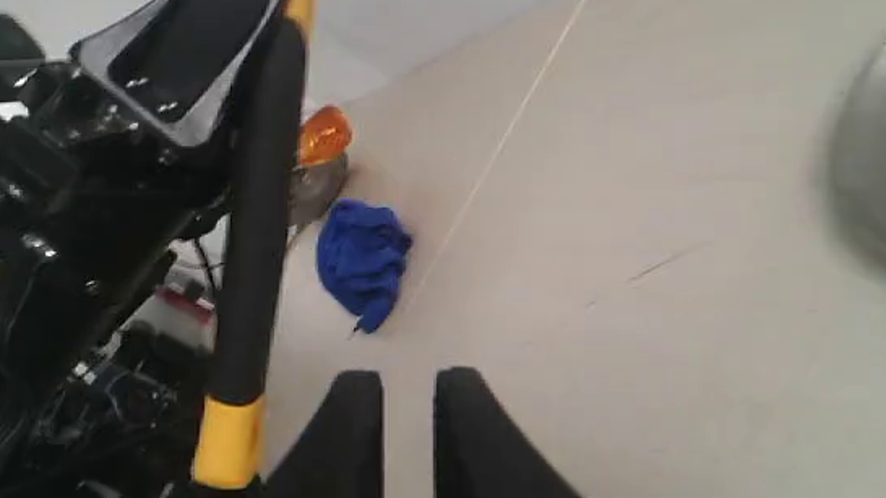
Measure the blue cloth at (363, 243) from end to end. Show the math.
Real span: about 12.7 cm
Edge pixels: (347, 308), (373, 208)
Span in pixels = sqrt((373 - 347)^2 + (308 - 208)^2) = 103 px
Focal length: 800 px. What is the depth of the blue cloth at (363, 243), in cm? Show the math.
Depth = focal length * real span / span in pixels = 800 * 12.7 / 103 = 98.6 cm
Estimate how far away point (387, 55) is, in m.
1.516
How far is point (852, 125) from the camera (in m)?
0.411
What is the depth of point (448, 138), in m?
1.061
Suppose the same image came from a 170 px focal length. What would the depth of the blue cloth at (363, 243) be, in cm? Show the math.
Depth = focal length * real span / span in pixels = 170 * 12.7 / 103 = 21.0 cm
